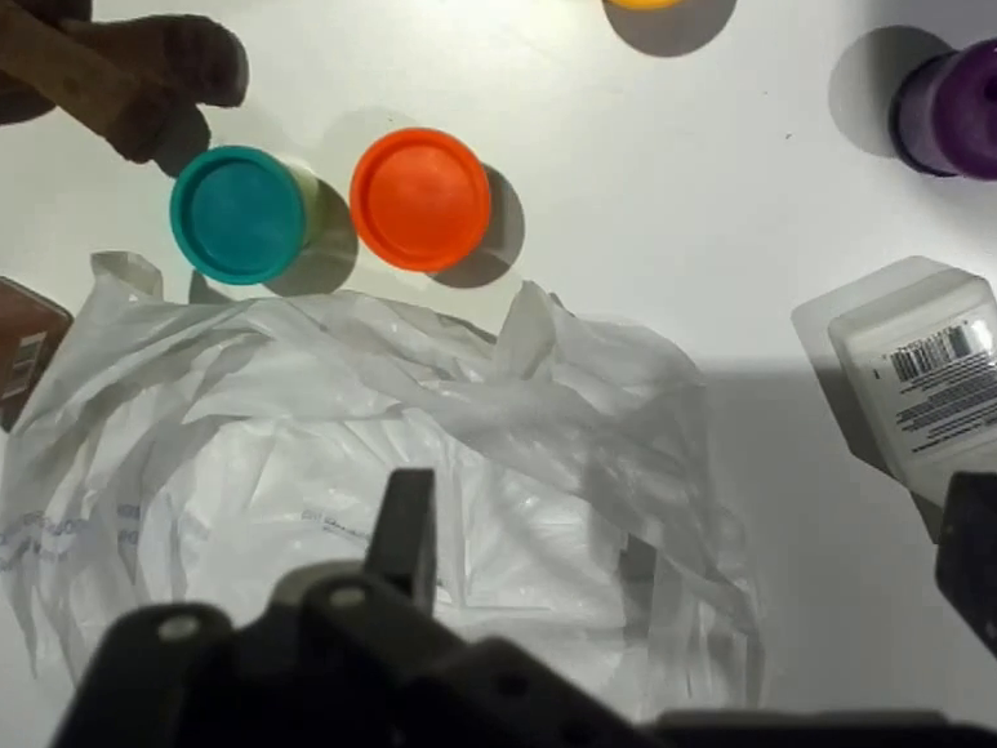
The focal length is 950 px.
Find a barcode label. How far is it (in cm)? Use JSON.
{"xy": [25, 364], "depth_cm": 39.4}
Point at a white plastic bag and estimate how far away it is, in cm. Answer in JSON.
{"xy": [226, 418], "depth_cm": 42.4}
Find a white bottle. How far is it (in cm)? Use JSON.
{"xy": [925, 347], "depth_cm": 34.8}
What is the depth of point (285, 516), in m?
0.43
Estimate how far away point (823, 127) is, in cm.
36.8
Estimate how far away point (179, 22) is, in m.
0.37
